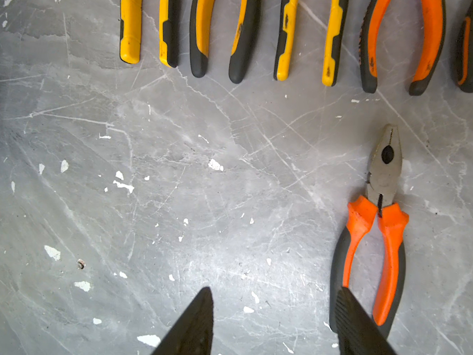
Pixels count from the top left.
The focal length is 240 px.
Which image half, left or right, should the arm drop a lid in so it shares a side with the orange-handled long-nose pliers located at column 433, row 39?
right
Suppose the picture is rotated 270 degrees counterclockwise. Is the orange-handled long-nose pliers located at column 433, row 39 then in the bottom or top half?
bottom
